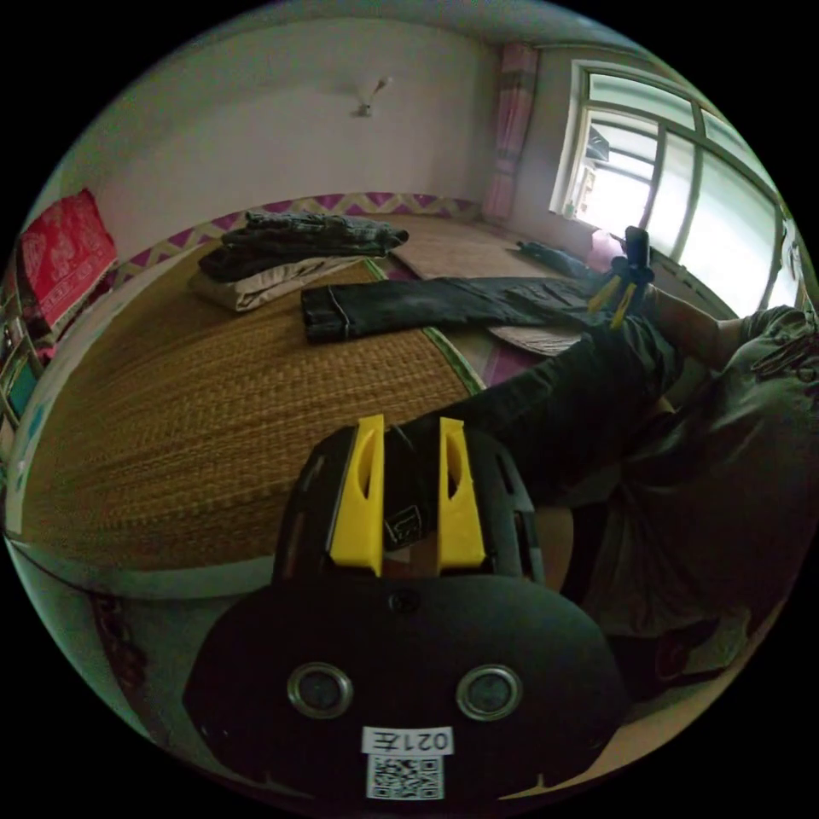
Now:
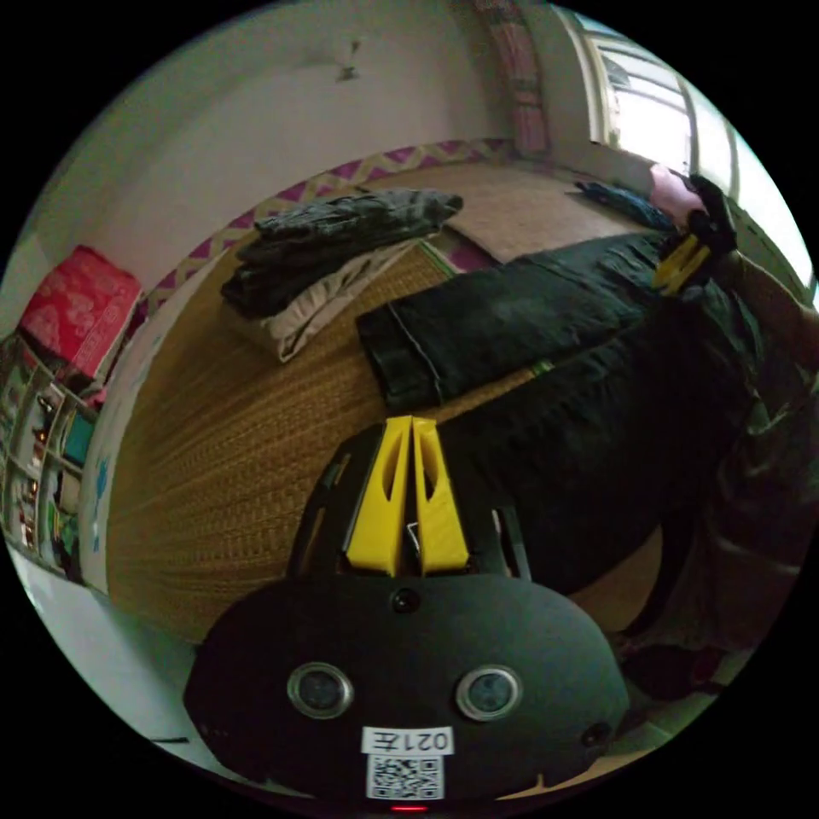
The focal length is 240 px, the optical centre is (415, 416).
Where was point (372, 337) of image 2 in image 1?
[309, 302]
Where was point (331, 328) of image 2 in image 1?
[280, 299]
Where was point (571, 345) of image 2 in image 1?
[457, 322]
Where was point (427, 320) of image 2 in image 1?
[353, 298]
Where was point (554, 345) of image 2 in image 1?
[442, 320]
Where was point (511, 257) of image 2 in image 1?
[432, 277]
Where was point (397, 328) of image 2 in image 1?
[329, 300]
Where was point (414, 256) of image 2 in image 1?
[358, 267]
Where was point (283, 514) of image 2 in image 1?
[202, 405]
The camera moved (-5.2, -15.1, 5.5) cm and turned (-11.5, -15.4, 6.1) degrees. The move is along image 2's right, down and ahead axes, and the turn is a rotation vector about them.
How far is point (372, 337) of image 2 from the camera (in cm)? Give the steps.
In image 1: (309, 302)
Lens distortion: too large to triangulate
Depth ≈ 30.8 cm
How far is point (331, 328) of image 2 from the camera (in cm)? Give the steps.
In image 1: (280, 299)
Lens distortion: too large to triangulate
Depth ≈ 36.1 cm
